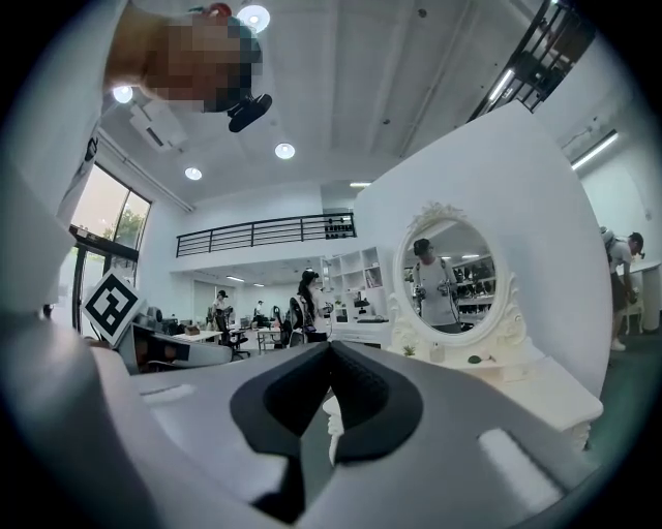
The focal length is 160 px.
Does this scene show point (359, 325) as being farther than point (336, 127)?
No

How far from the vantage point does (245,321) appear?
4376 millimetres

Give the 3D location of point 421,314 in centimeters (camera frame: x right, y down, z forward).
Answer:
(46.2, 25.4, 69.5)

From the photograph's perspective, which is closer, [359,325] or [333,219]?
[359,325]

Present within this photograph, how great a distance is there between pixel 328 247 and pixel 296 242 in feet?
2.93

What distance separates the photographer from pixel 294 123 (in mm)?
3122

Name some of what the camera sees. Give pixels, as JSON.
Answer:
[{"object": "oval mirror", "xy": [454, 272]}]

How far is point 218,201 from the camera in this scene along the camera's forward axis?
14.735ft

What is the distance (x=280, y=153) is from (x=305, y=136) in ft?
2.67

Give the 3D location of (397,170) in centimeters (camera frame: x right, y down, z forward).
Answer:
(91.3, -123.9, 180.5)

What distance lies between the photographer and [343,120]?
327.3 cm

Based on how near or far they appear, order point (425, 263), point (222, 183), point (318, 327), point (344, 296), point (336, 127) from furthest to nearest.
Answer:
point (222, 183) > point (336, 127) > point (344, 296) > point (318, 327) > point (425, 263)

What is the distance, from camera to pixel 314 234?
4344 millimetres

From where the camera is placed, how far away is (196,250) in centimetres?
407.1

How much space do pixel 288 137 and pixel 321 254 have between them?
332.1cm

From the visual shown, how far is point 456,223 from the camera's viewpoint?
63.3cm

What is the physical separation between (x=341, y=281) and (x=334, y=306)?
1.518 feet

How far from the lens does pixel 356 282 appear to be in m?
2.49
